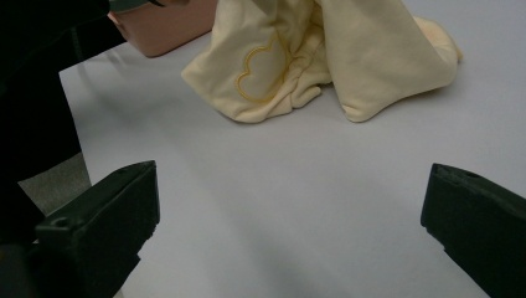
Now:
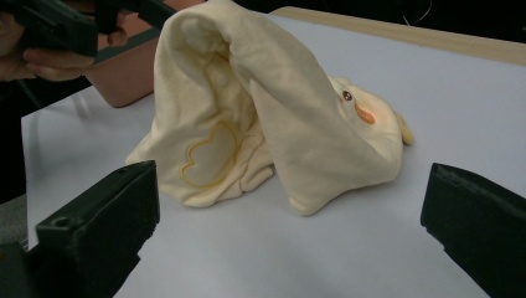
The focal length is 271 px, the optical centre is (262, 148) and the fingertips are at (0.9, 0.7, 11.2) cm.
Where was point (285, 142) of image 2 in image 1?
[348, 38]
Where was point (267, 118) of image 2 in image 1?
[333, 12]
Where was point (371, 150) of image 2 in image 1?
[432, 48]
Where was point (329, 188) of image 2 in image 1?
[385, 92]
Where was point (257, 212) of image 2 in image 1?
[309, 124]
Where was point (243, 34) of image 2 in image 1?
out of view
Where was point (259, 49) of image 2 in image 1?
out of view
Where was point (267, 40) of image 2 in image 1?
out of view
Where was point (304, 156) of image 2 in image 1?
[365, 55]
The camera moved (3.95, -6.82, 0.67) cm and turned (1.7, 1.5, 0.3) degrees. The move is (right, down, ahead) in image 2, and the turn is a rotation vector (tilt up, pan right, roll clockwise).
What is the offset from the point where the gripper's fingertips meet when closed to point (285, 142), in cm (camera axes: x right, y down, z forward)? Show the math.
Same point in image 1: (348, 38)
Lens distortion: small
Corrected for the turn = (348, 38) rotated by (-1.7, -1.5, -0.3) degrees = (339, 48)
Parallax in y = 48 − 142 = -94 px
Pixels from centre = 48 − 148 = -100 px
Depth = (focal length × move down − pixels from centre × move ahead) ÷ parallax = (271 × (-6.82) − (-100) × 0.67) ÷ (-94) = (-1848.22 − (-67)) ÷ (-94) = -1781.22 ÷ (-94) = 18.9 cm
Right of the camera = (x − centre x) × depth ÷ focal length = (285 − 262) × 18.9 ÷ 271 = 1.6 cm
Down from the camera = (y − centre y) × depth ÷ focal length = (142 − 148) × 18.9 ÷ 271 = -0.4 cm
Offset = (right, down, depth) − fingertips = (1.6, -0.4, 18.9) − (0.9, 0.7, 11.2) = (0.7, -1.1, 7.7) cm
Between the fingers? no
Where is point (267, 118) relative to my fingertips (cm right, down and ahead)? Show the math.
Same point in image 1: (333, 12)
Lens distortion: small
Corrected for the turn = (333, 12) rotated by (-1.7, -1.5, -0.3) degrees = (324, 22)
Parallax in y = 22 − 118 = -96 px
Pixels from centre = 22 − 148 = -126 px
Depth = (focal length × move down − pixels from centre × move ahead) ÷ parallax = (271 × (-6.82) − (-126) × 0.67) ÷ (-96) = (-1848.22 − (-84.42)) ÷ (-96) = -1763.8 ÷ (-96) = 18.4 cm
Right of the camera = (x − centre x) × depth ÷ focal length = (267 − 262) × 18.4 ÷ 271 = 0.3 cm
Down from the camera = (y − centre y) × depth ÷ focal length = (118 − 148) × 18.4 ÷ 271 = -2.0 cm
Offset = (right, down, depth) − fingertips = (0.3, -2.0, 18.4) − (0.9, 0.7, 11.2) = (-0.6, -2.7, 7.2) cm
Between the fingers? no
